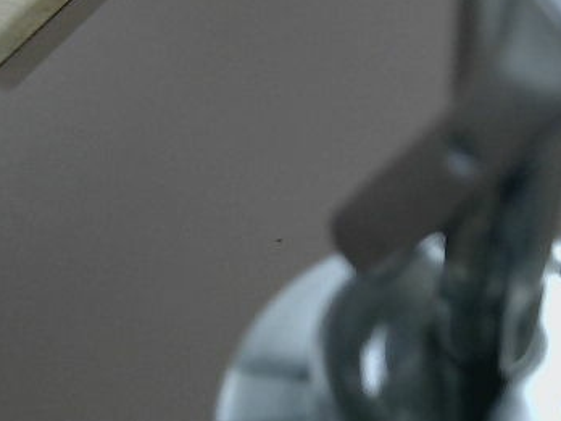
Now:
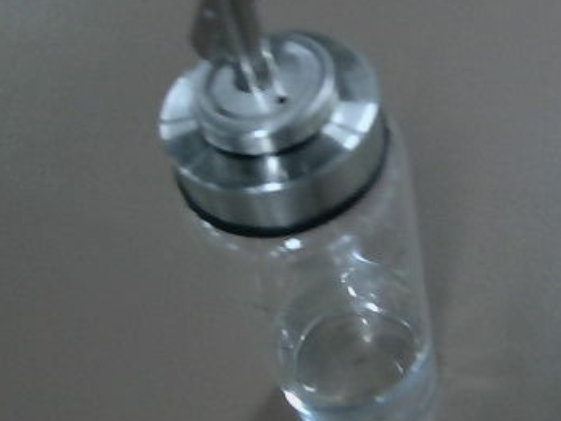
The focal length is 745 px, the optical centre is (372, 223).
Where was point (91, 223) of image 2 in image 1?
out of view
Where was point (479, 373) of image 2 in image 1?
out of view
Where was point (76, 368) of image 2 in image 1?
out of view
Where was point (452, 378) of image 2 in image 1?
out of view
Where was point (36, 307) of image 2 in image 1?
out of view
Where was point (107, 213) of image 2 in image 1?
out of view
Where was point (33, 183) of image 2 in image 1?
out of view
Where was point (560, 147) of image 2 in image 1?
out of view
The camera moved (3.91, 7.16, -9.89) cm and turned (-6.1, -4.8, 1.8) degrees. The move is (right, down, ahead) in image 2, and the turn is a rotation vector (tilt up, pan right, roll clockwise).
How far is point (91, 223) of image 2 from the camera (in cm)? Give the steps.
Same point in image 1: out of view, so can't triangulate
Estimated depth ≈ 36.4 cm
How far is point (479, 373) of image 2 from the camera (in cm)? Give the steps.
Same point in image 1: out of view, so can't triangulate
Estimated depth ≈ 29.8 cm
